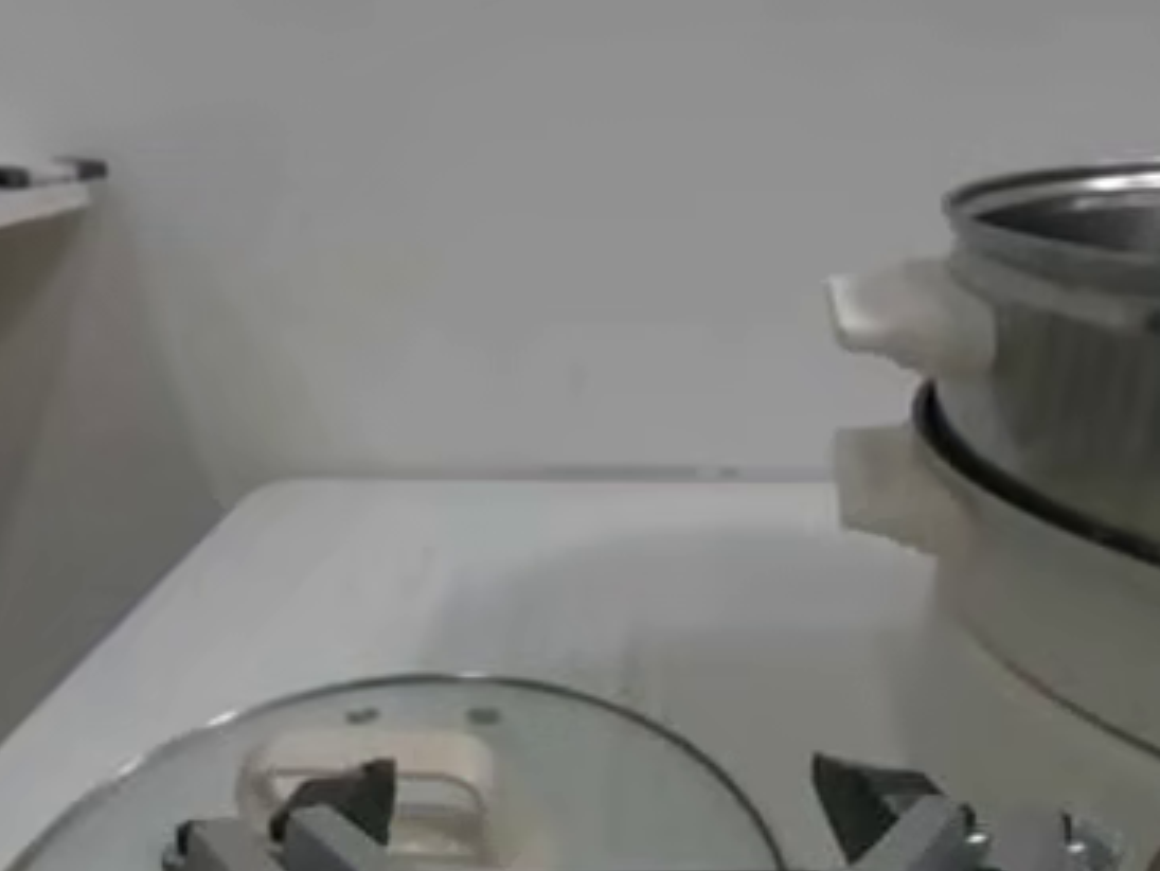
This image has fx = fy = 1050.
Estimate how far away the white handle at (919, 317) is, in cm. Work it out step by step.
Physical size ≈ 4.8 cm
Edges: (831, 317), (993, 317)
Apparent size = 993 - 831 = 162 px
Depth = focal length · physical size / apparent size = 1050 · 4.8 / 162 = 31.1 cm
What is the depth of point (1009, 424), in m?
0.304
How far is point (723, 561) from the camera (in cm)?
60.1
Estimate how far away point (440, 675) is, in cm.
49.5
